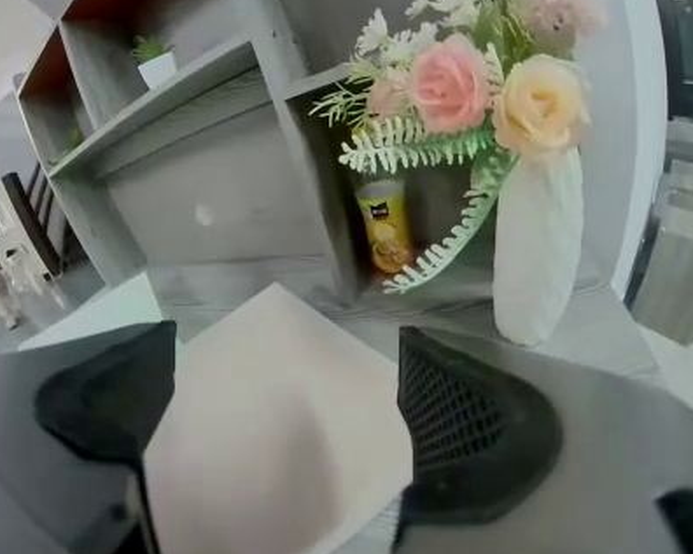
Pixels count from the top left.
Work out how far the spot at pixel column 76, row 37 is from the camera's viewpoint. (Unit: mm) 150 mm
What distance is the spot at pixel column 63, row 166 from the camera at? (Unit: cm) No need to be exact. 31 cm
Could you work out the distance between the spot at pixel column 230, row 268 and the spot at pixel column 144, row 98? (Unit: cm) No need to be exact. 37 cm
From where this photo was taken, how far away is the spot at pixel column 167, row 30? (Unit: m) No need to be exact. 0.23 m
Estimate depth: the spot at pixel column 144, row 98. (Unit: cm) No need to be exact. 21 cm
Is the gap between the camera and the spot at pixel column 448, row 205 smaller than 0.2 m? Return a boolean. False
